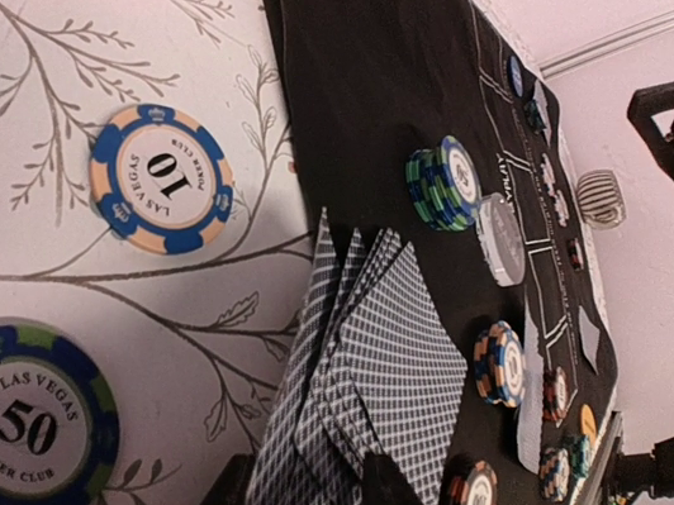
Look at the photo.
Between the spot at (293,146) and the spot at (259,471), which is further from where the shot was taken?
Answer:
the spot at (293,146)
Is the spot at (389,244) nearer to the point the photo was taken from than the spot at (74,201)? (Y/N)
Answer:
N
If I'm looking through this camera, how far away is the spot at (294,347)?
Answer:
around 0.113 m
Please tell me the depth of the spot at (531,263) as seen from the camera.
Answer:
around 0.318 m
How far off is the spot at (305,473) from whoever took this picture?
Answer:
around 0.102 m
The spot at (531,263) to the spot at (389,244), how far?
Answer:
around 0.210 m
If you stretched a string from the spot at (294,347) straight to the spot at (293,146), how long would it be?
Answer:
around 0.067 m
